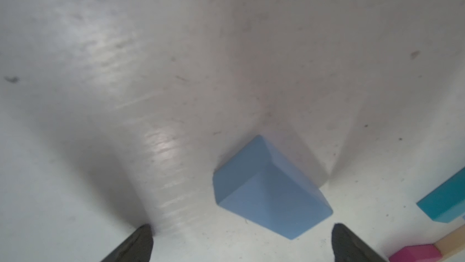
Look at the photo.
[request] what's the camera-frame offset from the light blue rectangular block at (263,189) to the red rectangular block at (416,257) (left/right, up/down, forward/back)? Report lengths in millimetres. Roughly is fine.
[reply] Right: 212 millimetres, down: 128 millimetres and forward: 145 millimetres
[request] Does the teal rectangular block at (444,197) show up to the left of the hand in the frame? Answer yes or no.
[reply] No
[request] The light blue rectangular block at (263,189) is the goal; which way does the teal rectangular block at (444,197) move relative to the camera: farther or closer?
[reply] Closer
